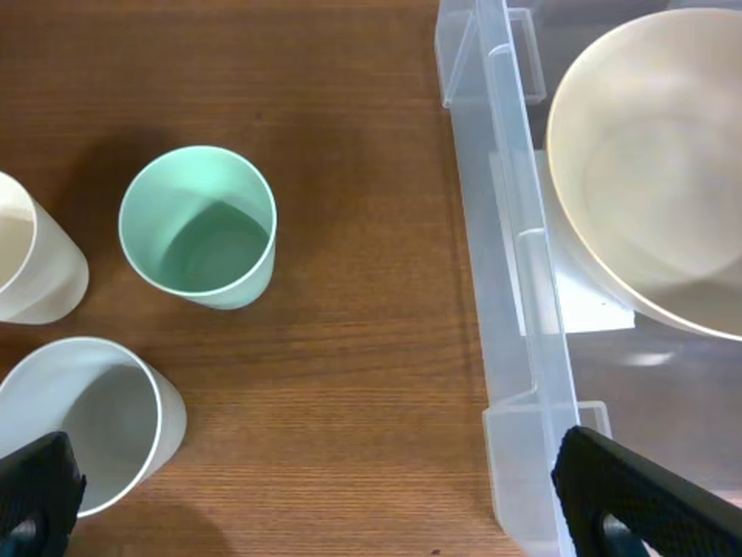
Need the left-right offset of the green cup wrt the fingertips. Measure in mm. Tell me briefly.
75 millimeters left, more or less.
How deep is the green cup relative to the fingertips, in the gripper's pointing direction, in mm? Tell me briefly.
222 millimeters along the approach axis.
